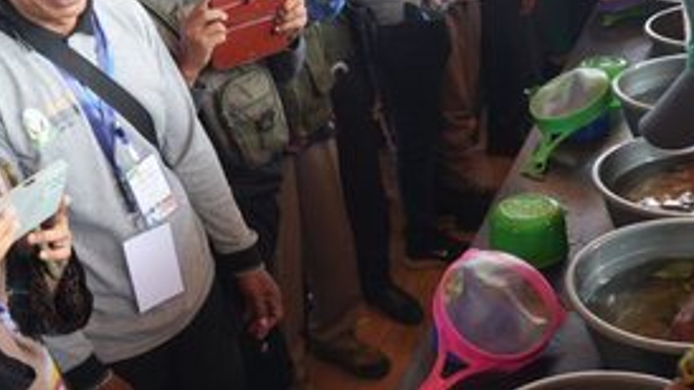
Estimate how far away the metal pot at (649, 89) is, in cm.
194.3
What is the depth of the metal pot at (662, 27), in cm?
225.7
